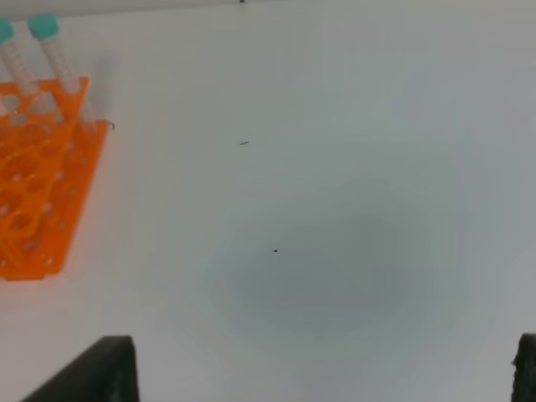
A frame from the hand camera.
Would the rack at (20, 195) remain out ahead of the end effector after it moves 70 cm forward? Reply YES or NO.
NO
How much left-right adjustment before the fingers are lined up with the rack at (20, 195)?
Left 0.194 m
